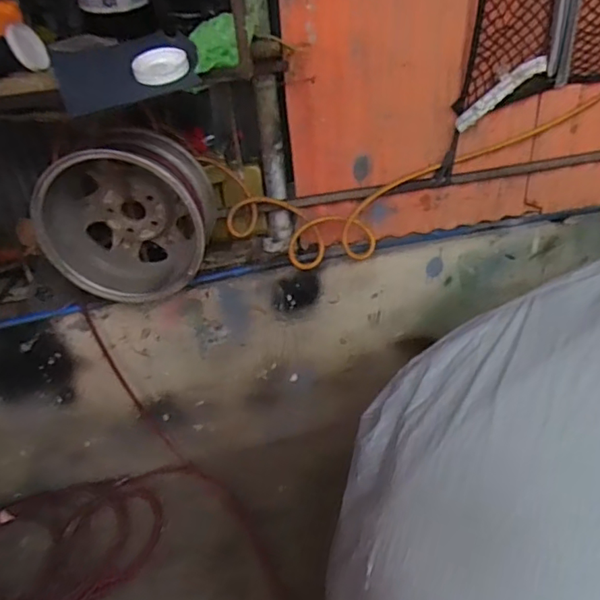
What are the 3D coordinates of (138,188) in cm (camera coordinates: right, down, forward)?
(-37.9, -26.2, 126.3)

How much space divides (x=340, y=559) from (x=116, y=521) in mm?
1116

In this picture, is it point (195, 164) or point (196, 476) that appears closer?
point (195, 164)

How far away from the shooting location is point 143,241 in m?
1.42

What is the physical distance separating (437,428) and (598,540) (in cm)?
28.7

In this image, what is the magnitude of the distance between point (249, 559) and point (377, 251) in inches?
39.64

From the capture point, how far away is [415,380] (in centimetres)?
103.5

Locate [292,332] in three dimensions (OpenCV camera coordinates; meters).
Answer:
(-0.024, 0.098, 1.657)

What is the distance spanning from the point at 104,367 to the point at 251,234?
0.60 metres

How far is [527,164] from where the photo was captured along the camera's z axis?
157.2 centimetres

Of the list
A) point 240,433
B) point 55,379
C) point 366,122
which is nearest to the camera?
point 366,122

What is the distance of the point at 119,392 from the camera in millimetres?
1673

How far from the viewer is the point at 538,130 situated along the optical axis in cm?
152.2

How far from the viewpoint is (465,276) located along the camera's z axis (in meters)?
1.65

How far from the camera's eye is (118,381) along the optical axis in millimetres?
1647

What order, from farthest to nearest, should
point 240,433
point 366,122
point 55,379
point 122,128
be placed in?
point 240,433 > point 55,379 > point 366,122 > point 122,128

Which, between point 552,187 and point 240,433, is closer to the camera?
point 552,187

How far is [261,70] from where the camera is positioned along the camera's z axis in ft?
4.33

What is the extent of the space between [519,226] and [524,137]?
0.870 ft

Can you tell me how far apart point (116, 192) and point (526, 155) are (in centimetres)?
114.6

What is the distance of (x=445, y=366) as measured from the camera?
1.02 m

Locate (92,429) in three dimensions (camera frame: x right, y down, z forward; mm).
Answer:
(-667, 417, 1753)
